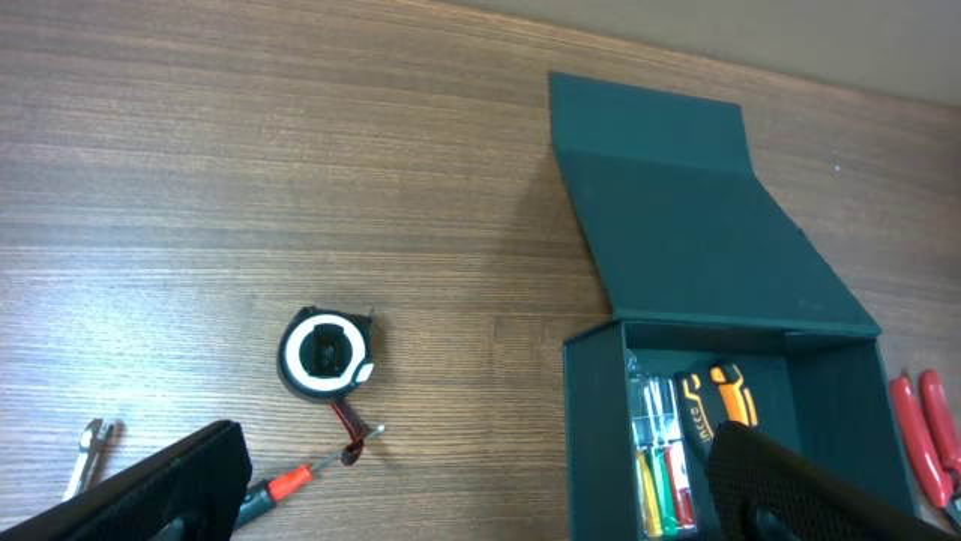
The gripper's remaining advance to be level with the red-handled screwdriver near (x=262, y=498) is 11.8 centimeters.
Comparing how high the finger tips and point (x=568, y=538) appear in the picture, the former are higher.
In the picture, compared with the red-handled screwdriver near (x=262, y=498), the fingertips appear higher.
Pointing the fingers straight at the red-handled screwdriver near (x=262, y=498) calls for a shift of 12.3 centimeters to the left and 16.3 centimeters down.
